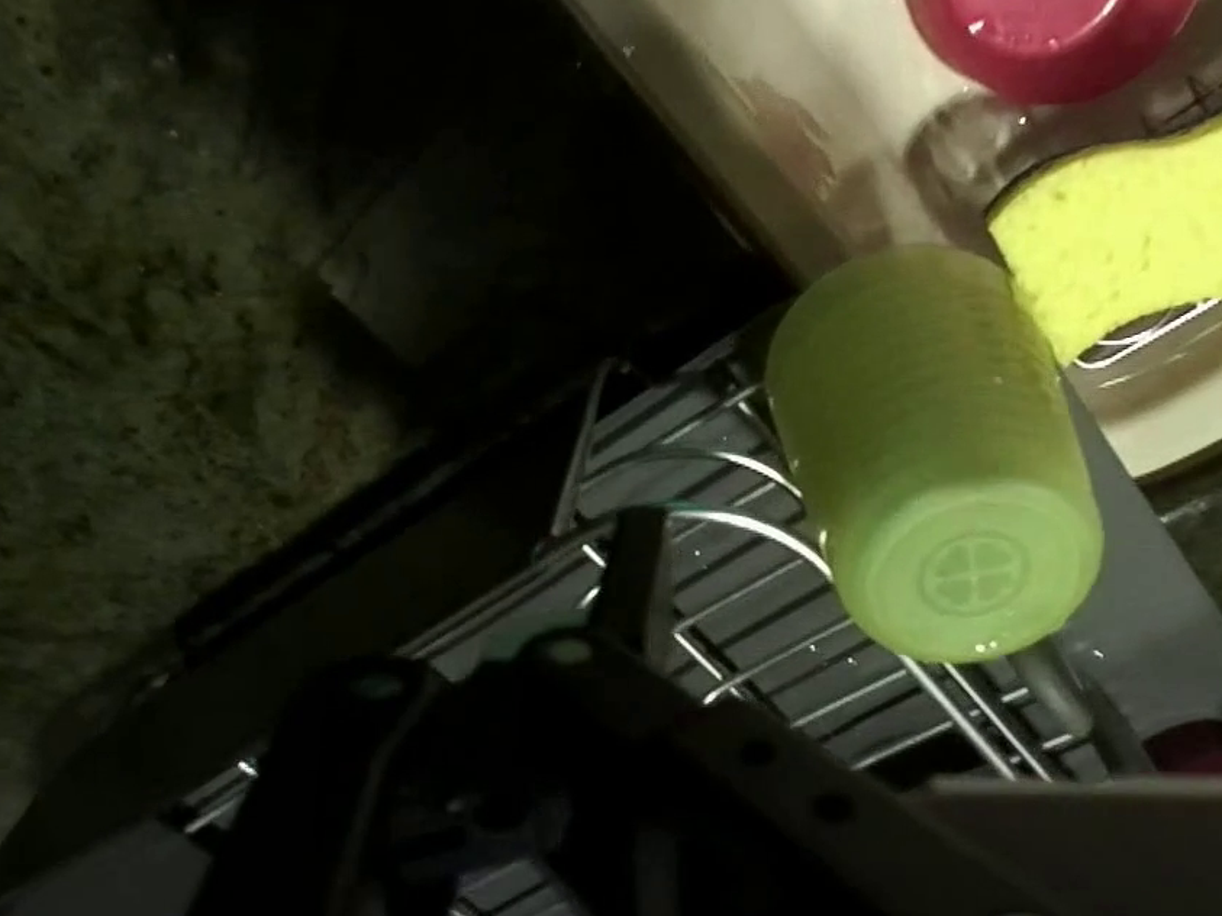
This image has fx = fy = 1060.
1. If the wrist camera were rolled a half turn about its viewing axis before the shot, which side of the yellow sponge would the pale lime-green tapered plastic cup appear on, right or left?
Right.
2. To set a cup at the far right of the pair in the image, next to which object should it go, the pale lime-green tapered plastic cup or the yellow sponge?
The yellow sponge.
3. With one ping from a sonar on the camera, would it pick up the echo off the yellow sponge before the one off the pale lime-green tapered plastic cup?
No.
4. If a ripple spread out evenly in all directions from the camera, which object would it pass first, the pale lime-green tapered plastic cup or the yellow sponge?
The pale lime-green tapered plastic cup.
5. Cutting away the image from the bottom up, is the pale lime-green tapered plastic cup gone before the yellow sponge?
Yes.
